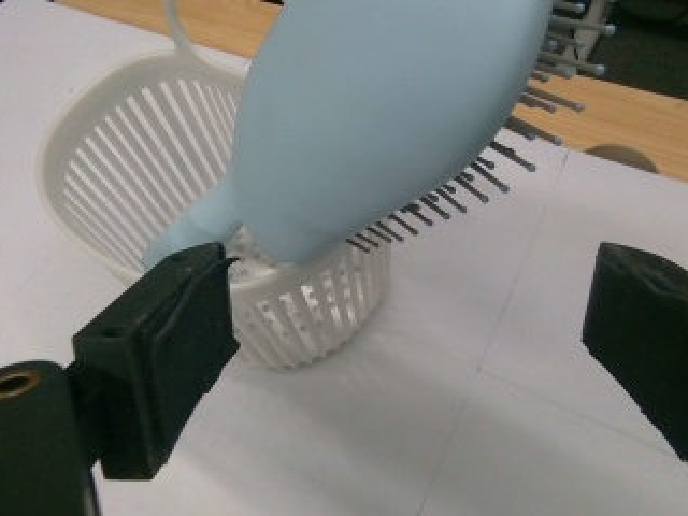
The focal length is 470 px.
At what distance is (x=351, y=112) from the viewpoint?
0.310 feet

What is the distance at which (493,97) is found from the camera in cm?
7.4

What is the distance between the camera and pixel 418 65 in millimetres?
80

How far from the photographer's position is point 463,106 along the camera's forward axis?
0.08 metres

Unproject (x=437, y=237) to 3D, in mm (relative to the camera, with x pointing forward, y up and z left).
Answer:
(252, 11, -51)

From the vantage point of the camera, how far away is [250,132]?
0.14 metres

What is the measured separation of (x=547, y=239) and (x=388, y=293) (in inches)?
3.54

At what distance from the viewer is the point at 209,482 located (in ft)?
0.66

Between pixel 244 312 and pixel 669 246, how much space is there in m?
0.21

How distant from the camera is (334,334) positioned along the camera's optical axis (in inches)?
7.98

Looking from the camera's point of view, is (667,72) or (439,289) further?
(667,72)

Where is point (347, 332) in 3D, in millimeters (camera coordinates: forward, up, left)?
(212, -33, -2)

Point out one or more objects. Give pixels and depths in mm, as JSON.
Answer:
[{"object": "basket", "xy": [132, 162], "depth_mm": 229}, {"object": "hairbrush", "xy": [379, 119], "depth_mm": 89}]

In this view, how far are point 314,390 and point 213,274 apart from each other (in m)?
0.14

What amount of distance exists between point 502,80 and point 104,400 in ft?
0.25

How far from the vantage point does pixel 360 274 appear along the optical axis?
17.9cm

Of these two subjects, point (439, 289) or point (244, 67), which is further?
point (244, 67)

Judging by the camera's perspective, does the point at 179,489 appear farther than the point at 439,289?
No
